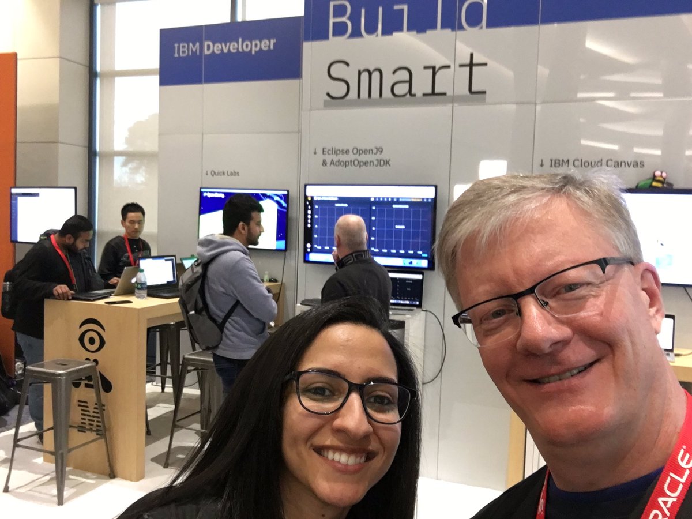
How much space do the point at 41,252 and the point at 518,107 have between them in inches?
138

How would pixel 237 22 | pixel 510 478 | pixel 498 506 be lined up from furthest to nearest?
1. pixel 237 22
2. pixel 510 478
3. pixel 498 506

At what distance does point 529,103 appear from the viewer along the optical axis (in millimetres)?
3701

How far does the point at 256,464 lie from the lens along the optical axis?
1.14 metres

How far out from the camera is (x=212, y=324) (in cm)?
333

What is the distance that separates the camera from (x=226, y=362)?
3.43 meters

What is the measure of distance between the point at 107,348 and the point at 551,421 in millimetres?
3505

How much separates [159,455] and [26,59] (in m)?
5.64

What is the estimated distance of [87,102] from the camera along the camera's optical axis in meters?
7.65

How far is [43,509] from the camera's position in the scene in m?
3.40

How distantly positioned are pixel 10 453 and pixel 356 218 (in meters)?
3.14

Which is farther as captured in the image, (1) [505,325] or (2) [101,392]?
(2) [101,392]

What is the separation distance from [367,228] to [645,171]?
72.6 inches

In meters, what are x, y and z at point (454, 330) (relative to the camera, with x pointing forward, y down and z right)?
(3.93, 0.49, 0.75)

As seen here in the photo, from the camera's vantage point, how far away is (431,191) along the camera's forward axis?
3.93 m

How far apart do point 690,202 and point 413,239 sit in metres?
1.71

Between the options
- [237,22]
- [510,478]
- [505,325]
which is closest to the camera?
[505,325]

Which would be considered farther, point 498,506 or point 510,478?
point 510,478

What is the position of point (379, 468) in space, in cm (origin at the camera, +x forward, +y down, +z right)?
(114, 42, 7)

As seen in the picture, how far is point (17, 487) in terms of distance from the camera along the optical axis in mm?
3664

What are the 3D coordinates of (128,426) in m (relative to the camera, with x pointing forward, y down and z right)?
(3.76, 1.10, -1.44)

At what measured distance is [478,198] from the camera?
93 centimetres

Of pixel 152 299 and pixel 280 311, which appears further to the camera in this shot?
pixel 280 311
